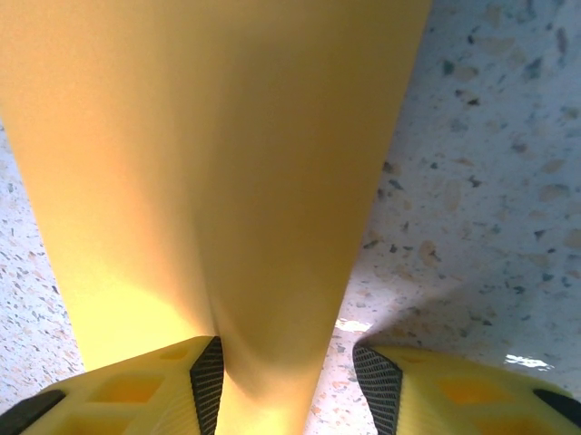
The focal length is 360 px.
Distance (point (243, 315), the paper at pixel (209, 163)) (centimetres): 4.0
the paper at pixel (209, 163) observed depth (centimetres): 7.2
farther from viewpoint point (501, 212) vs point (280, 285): point (280, 285)
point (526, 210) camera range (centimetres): 5.9
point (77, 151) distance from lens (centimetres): 8.4
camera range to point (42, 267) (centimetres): 11.7
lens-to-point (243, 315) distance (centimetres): 9.0
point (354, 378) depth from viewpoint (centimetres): 9.5
